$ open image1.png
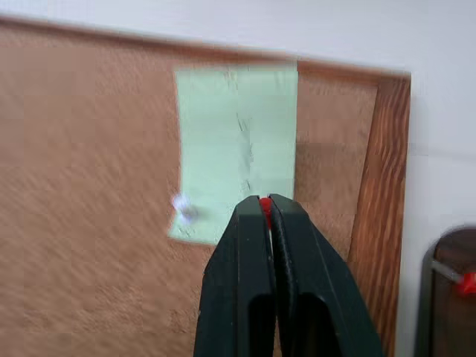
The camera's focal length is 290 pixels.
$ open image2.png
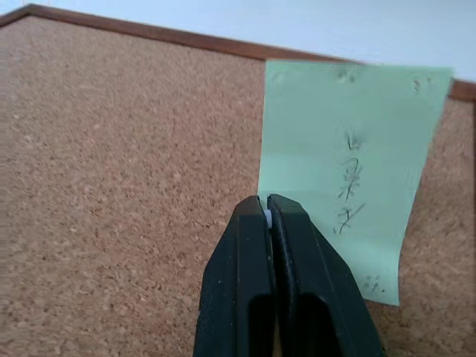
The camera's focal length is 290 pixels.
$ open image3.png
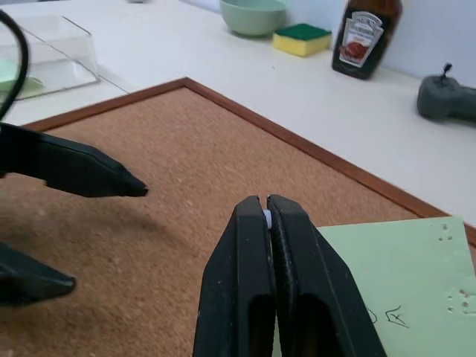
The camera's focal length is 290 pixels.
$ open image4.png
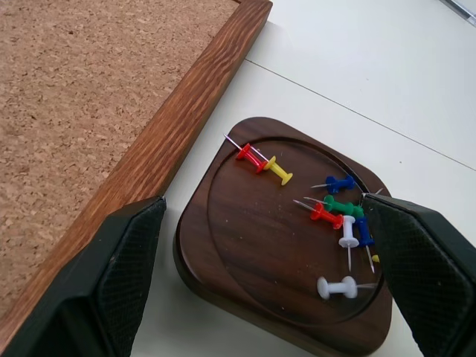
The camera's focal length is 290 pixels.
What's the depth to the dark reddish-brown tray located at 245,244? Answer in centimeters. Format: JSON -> {"result_cm": 11.1}
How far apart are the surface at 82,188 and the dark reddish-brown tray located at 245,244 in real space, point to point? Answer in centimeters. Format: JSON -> {"result_cm": 6.2}
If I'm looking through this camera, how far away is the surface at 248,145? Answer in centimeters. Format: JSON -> {"result_cm": 13.1}
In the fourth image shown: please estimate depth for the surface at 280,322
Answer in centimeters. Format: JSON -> {"result_cm": 10.1}
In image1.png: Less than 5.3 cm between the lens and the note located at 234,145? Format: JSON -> {"result": false}
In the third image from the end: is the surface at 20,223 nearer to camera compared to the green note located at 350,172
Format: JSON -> {"result": false}
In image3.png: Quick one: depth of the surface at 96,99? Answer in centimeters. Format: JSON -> {"result_cm": 33.3}
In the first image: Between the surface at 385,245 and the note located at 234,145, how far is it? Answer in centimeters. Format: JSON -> {"result_cm": 7.3}
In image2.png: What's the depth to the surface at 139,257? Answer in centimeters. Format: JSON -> {"result_cm": 10.7}
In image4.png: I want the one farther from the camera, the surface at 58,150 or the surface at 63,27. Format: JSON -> {"result": "surface at 63,27"}
